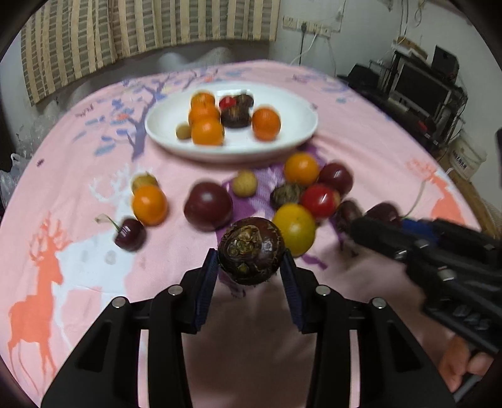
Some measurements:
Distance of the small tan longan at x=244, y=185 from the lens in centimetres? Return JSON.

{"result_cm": 17.9}

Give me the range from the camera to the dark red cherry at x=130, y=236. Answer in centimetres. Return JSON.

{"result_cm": 14.0}

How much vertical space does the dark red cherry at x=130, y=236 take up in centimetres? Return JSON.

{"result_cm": 2.1}

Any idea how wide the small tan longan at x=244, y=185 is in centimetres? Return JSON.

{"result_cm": 2.4}

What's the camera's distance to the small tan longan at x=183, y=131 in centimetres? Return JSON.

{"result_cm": 22.8}

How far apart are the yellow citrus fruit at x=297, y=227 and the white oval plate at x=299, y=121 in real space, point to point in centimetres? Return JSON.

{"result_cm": 20.8}

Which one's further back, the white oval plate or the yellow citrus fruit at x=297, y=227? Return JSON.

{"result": "white oval plate"}

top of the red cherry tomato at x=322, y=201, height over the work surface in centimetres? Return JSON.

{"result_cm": 3.7}

